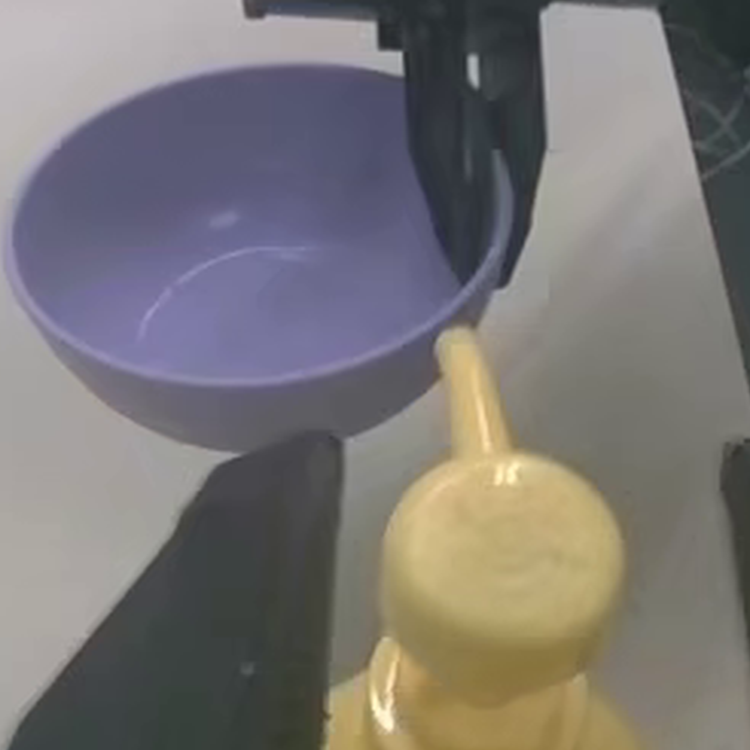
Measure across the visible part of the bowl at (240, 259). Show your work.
True size ≈ 12.4 cm
Edge pixels: (16, 290), (508, 222)
Size in the image = sqrt((508 - 16)^2 + (290 - 222)^2) = 497 px
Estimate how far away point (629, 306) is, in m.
0.470
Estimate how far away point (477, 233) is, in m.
0.317
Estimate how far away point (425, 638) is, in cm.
12.2
